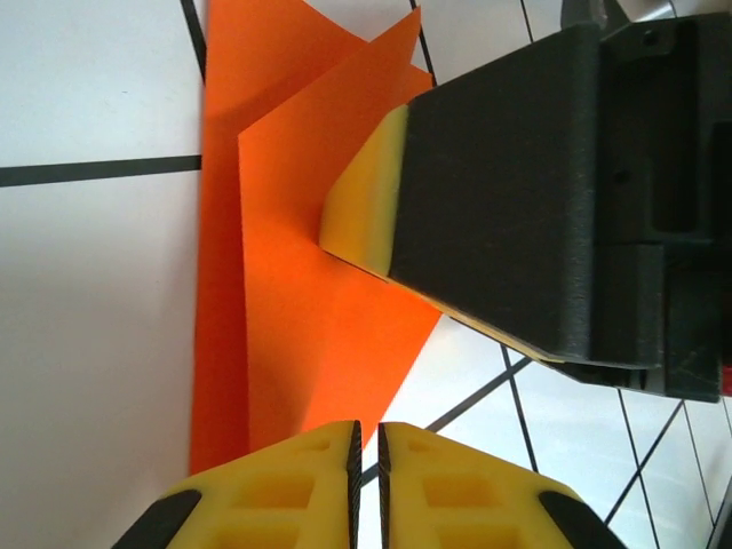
the depth at the spot at pixel (426, 98), in mm?
Answer:
90
farther from camera: the spot at pixel (224, 445) than the spot at pixel (23, 278)?
Answer:
Yes.
How far is the white gridded table at (92, 343) to the spot at pixel (426, 98), in mm?
Answer:
87
depth of the white gridded table at (92, 343)
Report lengths in mm.
Answer:
96
What is the distance between the camera and the spot at pixel (262, 482), in mm?
Answer:
72
From where the camera stands, is the spot at pixel (649, 278) or the spot at pixel (588, 439) closer?
Answer:
spot at pixel (649, 278)
Give me the range from the camera to the spot at pixel (574, 142). Report lengths in mm.
Answer:
72
